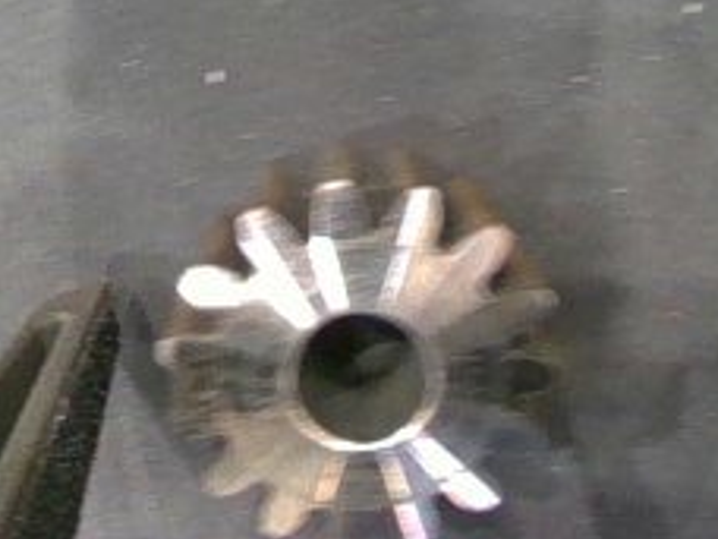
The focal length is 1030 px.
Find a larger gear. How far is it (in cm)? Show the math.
Position in the image: (354, 364)
Edge pixels: (265, 206), (450, 502)
Size in pixels = sqrt((450 - 265)**2 + (502 - 206)**2) = 349 px
Real size ~ 3.8 cm
Distance from the camera = focal length * real size / size in pixels = 1030 * 3.8 / 349 = 11.2 cm
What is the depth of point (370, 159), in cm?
12.7
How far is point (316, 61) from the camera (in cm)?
12.3
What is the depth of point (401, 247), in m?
0.10
